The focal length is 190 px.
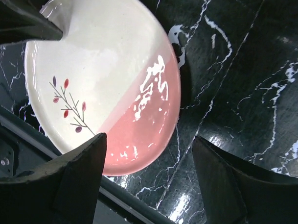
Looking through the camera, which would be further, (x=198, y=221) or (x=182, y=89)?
(x=198, y=221)

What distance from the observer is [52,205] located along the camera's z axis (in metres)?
0.069

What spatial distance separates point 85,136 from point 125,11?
15.1 centimetres

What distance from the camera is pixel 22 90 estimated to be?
11.21 inches

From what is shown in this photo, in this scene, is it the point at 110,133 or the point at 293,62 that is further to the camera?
the point at 110,133

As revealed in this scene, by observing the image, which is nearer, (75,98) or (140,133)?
(140,133)

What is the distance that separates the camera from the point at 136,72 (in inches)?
7.59

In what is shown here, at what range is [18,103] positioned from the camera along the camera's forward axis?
0.297m

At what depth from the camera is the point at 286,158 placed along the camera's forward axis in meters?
0.160

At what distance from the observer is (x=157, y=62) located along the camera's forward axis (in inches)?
7.10

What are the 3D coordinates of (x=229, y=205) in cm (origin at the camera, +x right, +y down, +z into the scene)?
(3.4, 4.0, 8.0)

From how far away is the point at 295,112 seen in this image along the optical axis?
0.150 meters

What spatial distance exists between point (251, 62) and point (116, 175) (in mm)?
182

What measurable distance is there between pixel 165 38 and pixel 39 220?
15.6 cm

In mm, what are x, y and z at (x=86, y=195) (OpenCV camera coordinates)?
(-34, 45, 103)

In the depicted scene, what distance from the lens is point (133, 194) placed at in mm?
242

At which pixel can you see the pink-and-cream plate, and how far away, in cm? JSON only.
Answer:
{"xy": [104, 68], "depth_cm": 20.7}
